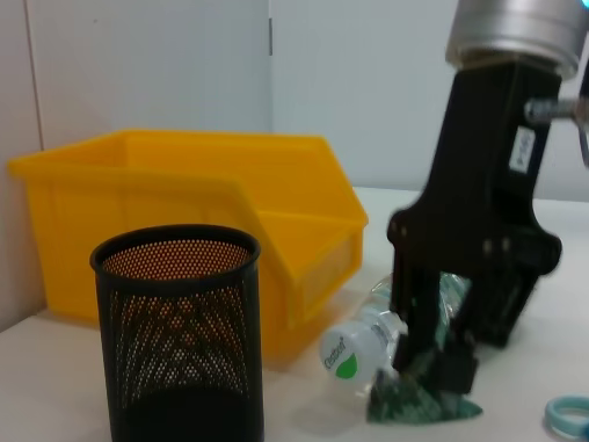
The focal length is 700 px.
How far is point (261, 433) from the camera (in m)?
0.358
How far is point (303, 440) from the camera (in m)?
0.362
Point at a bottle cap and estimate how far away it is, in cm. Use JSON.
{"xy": [353, 350], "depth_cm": 37.4}
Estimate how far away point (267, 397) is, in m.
0.404
